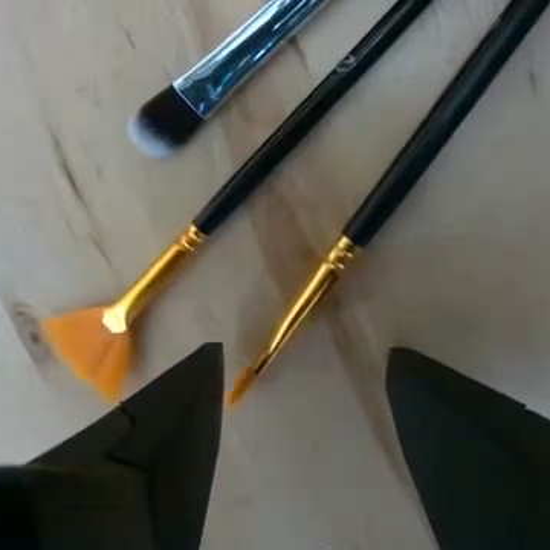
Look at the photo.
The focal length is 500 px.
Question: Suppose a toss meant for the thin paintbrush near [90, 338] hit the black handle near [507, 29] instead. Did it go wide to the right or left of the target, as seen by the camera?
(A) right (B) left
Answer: (A) right

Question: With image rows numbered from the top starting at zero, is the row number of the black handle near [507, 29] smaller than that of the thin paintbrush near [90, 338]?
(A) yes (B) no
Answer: (A) yes

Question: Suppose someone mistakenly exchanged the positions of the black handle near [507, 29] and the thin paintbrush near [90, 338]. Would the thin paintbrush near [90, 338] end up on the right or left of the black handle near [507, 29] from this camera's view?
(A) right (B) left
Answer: (A) right

